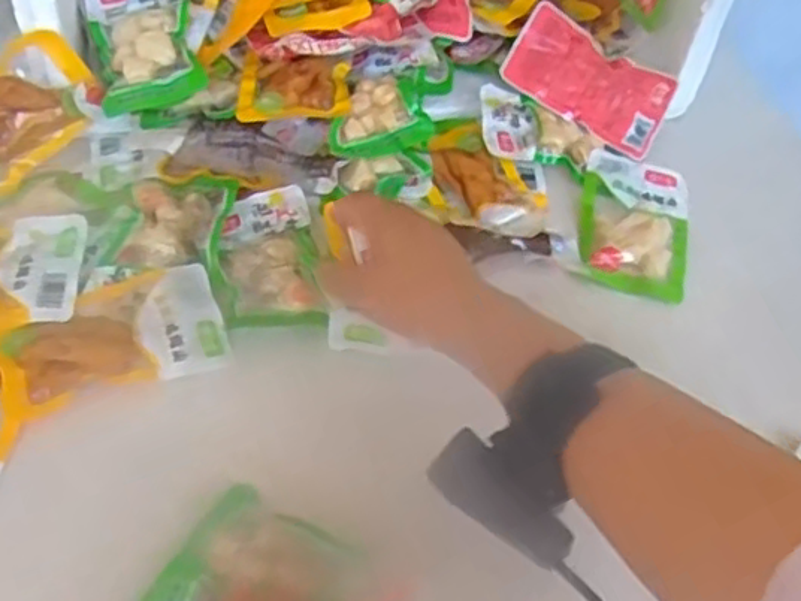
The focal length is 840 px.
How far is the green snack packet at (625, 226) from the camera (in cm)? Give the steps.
Endpoints: (631, 160), (631, 294)
Real span: about 10.2 cm
Span in the image = 294 - 160 = 134 px
Depth = focal length * real span / span in the image = 840 * 10.2 / 134 = 63.9 cm
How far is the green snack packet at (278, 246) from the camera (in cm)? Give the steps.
Endpoints: (274, 188), (274, 324)
Real span: about 9.2 cm
Span in the image = 324 - 188 = 136 px
Depth = focal length * real span / span in the image = 840 * 9.2 / 136 = 56.8 cm
